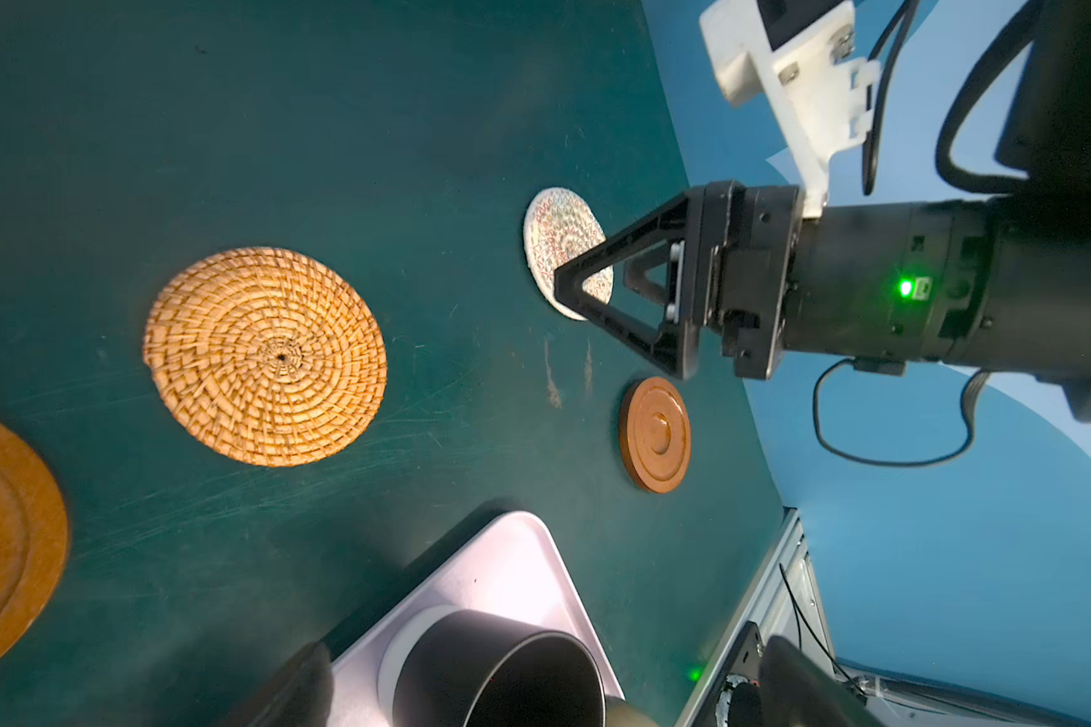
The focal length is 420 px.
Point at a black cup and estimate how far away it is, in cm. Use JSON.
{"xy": [480, 662], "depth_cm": 18.2}
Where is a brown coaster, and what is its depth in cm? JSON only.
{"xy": [653, 424], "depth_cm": 42.5}
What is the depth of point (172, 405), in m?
0.192
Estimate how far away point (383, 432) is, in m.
0.255
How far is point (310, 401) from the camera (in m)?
0.228
